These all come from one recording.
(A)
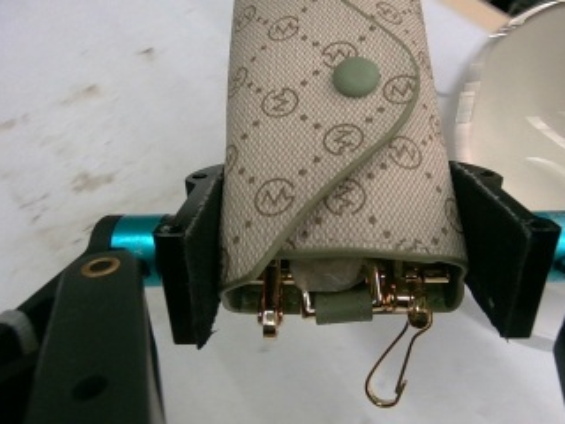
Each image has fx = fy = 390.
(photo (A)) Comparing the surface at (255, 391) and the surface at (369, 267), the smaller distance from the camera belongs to the surface at (369, 267).
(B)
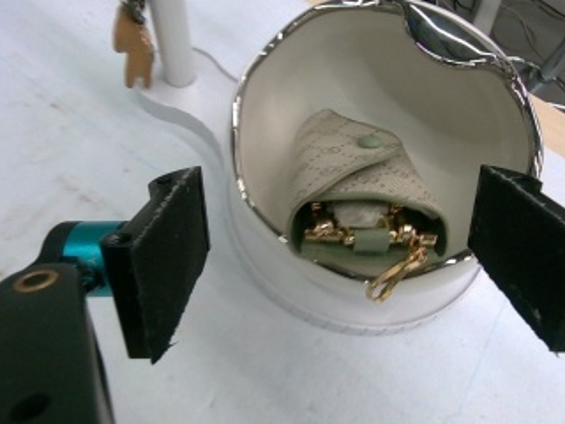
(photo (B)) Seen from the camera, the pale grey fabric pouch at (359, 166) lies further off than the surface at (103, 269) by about 2.8 in.
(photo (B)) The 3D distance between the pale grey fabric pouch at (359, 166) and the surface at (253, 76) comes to 2.4 in.
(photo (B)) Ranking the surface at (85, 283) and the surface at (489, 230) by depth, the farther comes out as the surface at (489, 230).
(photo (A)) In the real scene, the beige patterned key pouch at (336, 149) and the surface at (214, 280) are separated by 1.6 in, point to point.
